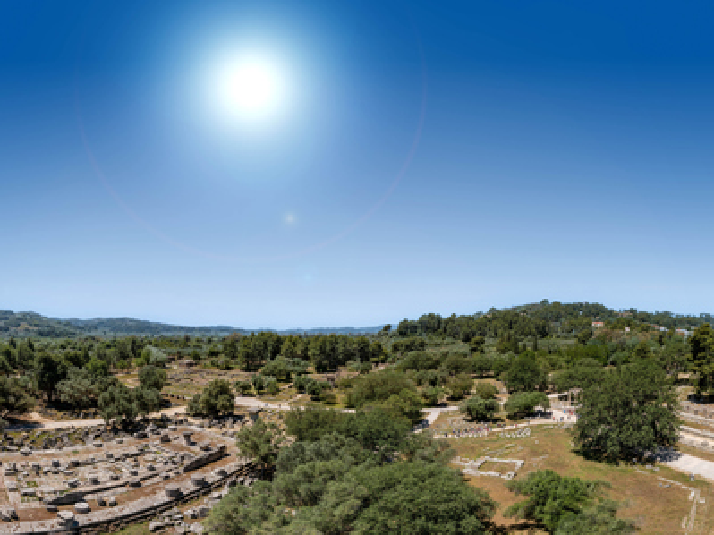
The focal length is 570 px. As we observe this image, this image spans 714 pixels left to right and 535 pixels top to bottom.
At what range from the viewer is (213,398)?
75991 millimetres

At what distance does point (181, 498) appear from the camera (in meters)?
42.7

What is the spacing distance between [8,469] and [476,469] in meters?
43.3

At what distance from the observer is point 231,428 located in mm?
69995

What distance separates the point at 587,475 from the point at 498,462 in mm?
8251

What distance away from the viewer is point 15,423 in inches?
2858

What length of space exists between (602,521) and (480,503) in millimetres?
7383

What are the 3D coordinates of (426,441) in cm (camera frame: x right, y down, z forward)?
(579, 1527, 4958)

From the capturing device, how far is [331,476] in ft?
121

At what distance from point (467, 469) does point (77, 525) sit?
3525 centimetres

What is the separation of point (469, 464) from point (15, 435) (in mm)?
51897

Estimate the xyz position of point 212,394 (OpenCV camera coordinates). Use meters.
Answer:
(-20.17, 17.74, 76.23)

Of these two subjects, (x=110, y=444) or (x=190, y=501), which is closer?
(x=190, y=501)

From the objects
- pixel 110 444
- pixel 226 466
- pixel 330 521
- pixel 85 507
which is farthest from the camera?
pixel 110 444

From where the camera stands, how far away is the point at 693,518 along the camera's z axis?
42.2 metres

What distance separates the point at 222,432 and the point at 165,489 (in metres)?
24.6

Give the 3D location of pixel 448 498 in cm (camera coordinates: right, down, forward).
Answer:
(518, 1370, 3352)

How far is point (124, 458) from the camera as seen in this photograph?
178 feet

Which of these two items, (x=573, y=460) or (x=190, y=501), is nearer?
(x=190, y=501)

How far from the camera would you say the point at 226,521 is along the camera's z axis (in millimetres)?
33084

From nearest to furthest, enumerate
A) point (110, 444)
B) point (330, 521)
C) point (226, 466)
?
point (330, 521) < point (226, 466) < point (110, 444)

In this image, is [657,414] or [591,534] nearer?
[591,534]

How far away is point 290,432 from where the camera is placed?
55.6 metres
